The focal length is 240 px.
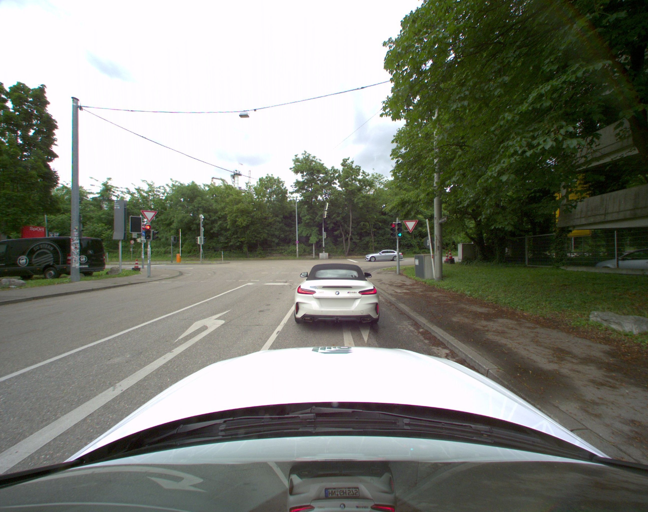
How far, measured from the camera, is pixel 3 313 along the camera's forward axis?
6.45m

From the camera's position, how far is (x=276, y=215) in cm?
4561

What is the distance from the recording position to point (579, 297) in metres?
5.81

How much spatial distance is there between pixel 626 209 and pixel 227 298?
619 inches

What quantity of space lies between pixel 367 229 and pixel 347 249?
5.53 m

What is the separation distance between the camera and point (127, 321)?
5560mm

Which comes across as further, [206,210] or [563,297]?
[206,210]

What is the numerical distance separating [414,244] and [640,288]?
35435mm

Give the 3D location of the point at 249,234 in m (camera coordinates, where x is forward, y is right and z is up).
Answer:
(38.43, -12.46, 3.11)

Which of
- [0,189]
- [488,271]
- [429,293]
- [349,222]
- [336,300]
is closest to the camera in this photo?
[336,300]

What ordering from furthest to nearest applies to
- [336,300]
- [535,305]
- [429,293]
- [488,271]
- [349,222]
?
[349,222], [488,271], [429,293], [535,305], [336,300]

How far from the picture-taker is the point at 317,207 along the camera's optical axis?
134ft

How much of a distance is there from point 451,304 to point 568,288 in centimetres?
377

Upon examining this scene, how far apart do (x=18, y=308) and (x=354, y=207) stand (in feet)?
119

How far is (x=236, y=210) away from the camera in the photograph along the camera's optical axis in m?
36.3

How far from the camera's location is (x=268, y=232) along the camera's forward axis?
40.2 m

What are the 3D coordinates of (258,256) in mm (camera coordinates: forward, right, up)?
(40002, -11503, -293)

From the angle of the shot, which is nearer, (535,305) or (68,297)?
(535,305)

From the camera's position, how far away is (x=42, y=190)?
18.2 m

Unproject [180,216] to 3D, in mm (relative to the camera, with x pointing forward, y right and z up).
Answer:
(36953, -22494, 5726)

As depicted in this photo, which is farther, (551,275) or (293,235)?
(293,235)

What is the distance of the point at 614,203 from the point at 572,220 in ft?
5.89

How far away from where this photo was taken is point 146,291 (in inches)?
405
